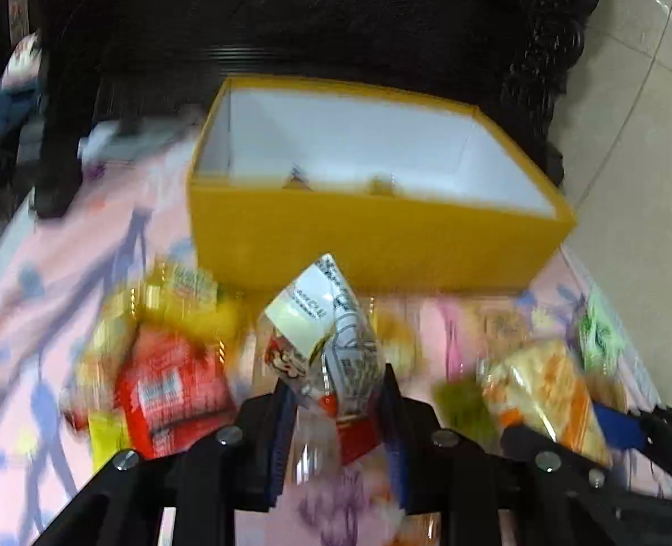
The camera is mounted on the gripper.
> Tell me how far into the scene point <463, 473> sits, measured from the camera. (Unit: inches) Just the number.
2.4
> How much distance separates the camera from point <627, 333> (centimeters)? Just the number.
34.4
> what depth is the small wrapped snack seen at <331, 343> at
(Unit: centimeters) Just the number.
9.7
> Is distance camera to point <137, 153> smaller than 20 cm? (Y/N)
N.
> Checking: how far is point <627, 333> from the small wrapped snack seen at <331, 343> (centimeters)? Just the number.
47.6
